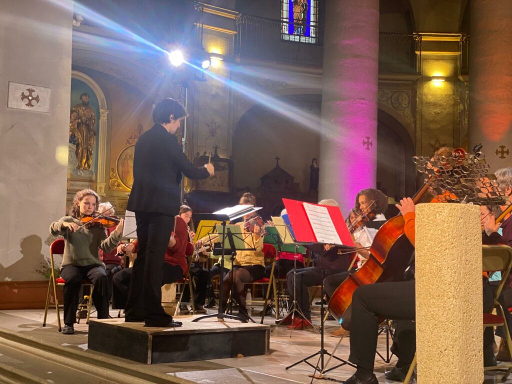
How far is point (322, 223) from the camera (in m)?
3.928
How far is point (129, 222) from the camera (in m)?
5.707
